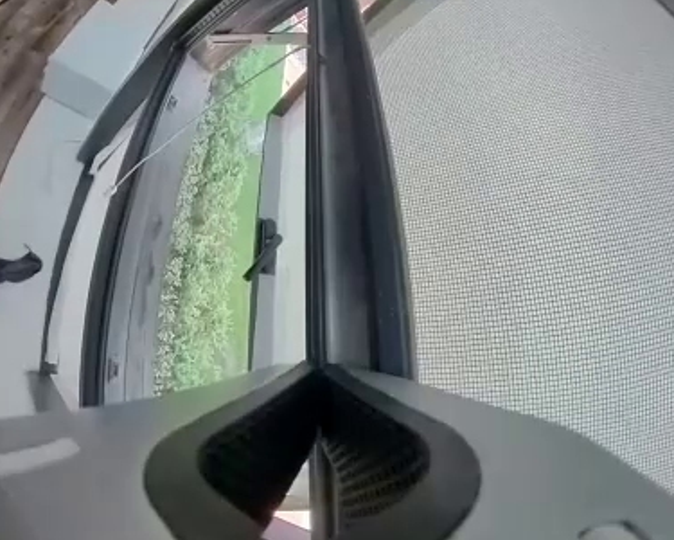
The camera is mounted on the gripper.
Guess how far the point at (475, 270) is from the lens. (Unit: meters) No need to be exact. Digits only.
0.27
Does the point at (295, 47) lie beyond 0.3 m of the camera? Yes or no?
Yes
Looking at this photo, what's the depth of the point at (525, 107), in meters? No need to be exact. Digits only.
0.24
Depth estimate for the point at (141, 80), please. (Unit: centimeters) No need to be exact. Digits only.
53
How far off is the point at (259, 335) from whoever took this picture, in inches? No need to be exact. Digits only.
22
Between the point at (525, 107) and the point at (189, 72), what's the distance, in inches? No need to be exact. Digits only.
26
